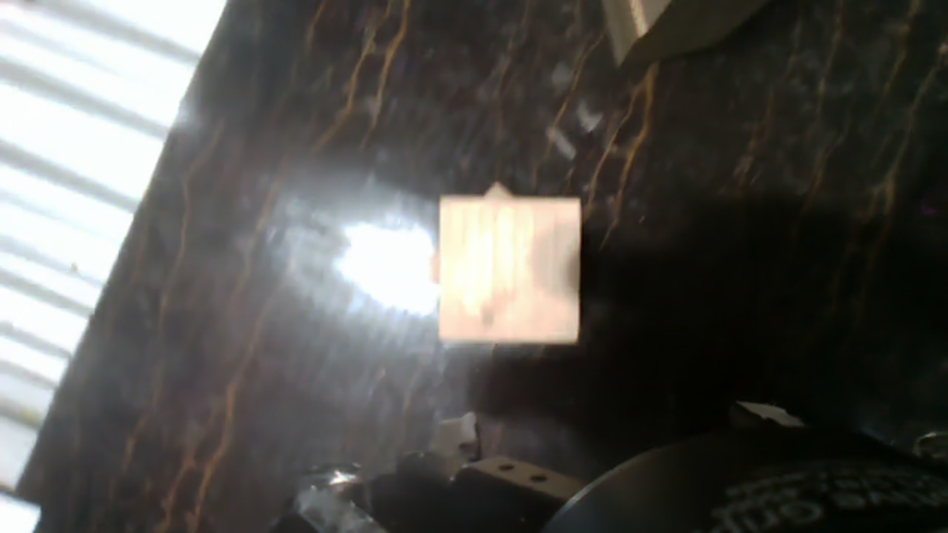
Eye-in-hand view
Please work out how wide the pale block is.
Answer:
That'd be about 47mm.
What's the distance from my viewpoint to the pale block?
Answer:
Somewhere near 228mm.
